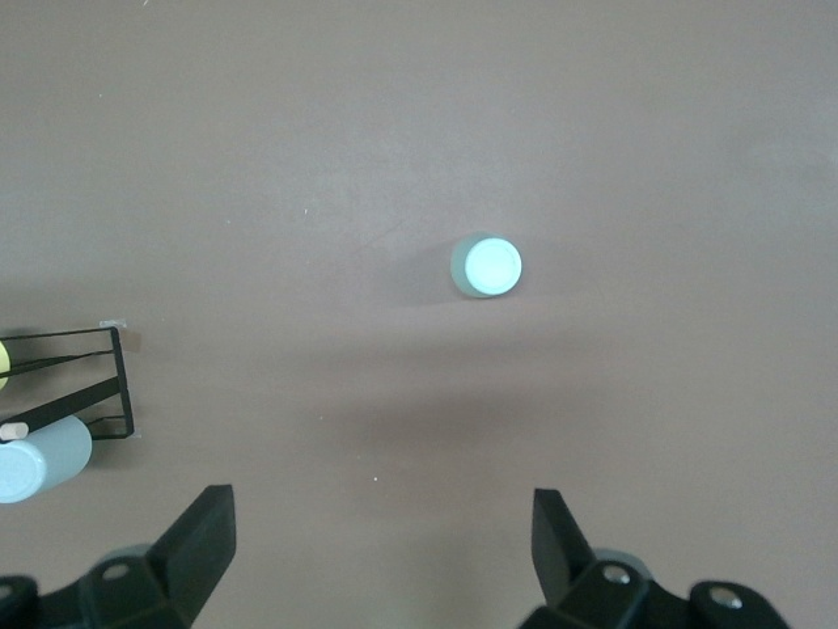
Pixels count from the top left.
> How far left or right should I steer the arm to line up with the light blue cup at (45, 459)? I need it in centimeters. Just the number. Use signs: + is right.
-32.4
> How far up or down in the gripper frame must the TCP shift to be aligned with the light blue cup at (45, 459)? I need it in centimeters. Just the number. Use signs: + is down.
10.1
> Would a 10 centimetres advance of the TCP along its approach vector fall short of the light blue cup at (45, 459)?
Yes
